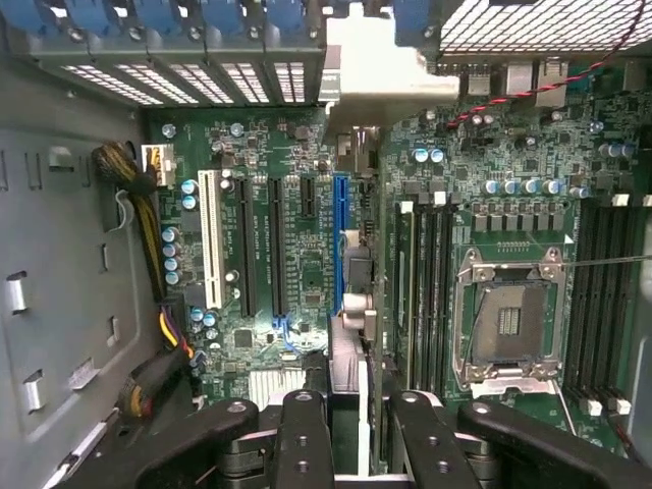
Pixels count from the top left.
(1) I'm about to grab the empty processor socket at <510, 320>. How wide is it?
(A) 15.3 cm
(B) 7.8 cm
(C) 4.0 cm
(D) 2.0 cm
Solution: B
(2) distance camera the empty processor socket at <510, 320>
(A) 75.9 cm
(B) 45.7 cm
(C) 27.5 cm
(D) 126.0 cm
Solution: C
